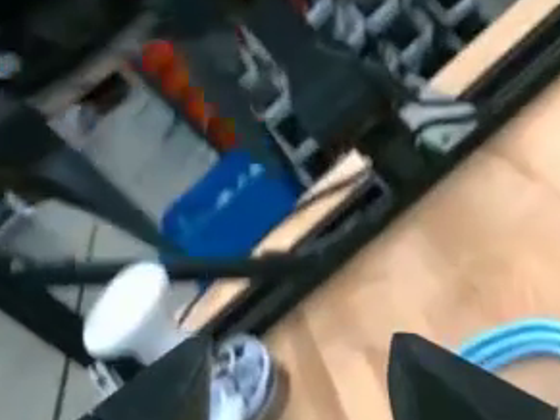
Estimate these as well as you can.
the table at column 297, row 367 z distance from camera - 23 inches
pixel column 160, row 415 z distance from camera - 3 inches
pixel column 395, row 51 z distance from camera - 86 inches
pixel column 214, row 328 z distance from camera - 27 inches
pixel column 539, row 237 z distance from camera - 19 inches
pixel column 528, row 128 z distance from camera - 23 inches
